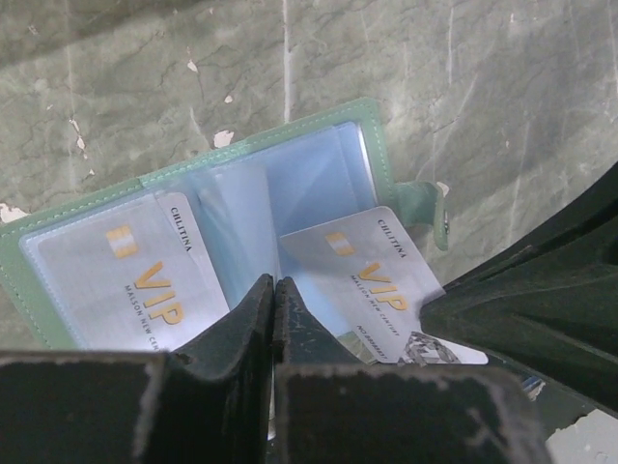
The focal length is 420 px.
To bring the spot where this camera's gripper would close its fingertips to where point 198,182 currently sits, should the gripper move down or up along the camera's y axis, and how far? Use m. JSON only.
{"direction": "up", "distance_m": 0.037}

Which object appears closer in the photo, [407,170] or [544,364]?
[544,364]

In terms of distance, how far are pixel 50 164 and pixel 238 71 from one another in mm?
77

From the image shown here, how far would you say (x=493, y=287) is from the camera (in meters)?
0.133

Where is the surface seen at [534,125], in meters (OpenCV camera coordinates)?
(0.113, -0.054, 0.213)

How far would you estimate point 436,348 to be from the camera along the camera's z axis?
0.583ft

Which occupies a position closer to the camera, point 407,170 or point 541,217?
point 407,170

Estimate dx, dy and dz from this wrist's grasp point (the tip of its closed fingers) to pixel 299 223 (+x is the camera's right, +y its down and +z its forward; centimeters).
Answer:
(0.7, -2.2, 2.6)

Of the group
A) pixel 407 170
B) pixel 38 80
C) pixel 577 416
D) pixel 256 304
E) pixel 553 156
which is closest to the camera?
pixel 256 304

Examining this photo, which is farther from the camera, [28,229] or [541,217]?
[541,217]

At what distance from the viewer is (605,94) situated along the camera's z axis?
223 mm

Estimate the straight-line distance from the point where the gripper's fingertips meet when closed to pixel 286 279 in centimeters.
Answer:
1.1

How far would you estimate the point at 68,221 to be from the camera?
0.152 meters

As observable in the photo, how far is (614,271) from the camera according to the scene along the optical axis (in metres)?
0.099

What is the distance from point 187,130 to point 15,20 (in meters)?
0.064

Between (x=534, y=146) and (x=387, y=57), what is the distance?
9.5 cm

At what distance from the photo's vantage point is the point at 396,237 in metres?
0.145

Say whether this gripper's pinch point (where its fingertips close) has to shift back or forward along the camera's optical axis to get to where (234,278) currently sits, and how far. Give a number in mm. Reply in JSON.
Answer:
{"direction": "forward", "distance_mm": 21}

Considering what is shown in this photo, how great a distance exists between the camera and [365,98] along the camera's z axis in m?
0.180

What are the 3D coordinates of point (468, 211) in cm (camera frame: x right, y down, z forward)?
(8.1, -1.0, 21.3)

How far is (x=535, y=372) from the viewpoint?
14.2 centimetres

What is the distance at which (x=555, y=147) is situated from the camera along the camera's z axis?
0.221 m

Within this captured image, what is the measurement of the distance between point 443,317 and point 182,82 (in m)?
0.130

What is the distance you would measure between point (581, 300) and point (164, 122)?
15.0 centimetres

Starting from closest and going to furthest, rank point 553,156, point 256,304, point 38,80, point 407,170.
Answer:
point 256,304
point 38,80
point 407,170
point 553,156

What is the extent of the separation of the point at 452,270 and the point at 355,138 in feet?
0.301

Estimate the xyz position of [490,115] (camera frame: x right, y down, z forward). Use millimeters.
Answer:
(87, -56, 203)
